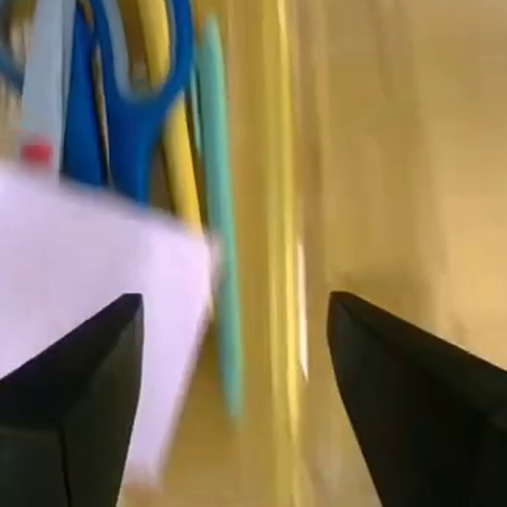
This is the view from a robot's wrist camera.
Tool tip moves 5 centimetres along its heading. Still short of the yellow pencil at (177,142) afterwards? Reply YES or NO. YES.
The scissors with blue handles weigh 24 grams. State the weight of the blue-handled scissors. 24 grams
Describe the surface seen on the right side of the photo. It is a smooth, tan surface that looks like wood.
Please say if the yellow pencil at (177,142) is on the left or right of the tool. left
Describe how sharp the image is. Blurry and out of focus
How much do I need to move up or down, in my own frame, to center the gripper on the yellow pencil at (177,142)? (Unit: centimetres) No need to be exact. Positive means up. 2
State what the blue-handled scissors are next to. The scissors are next to a long yellow object that looks like a pencil.
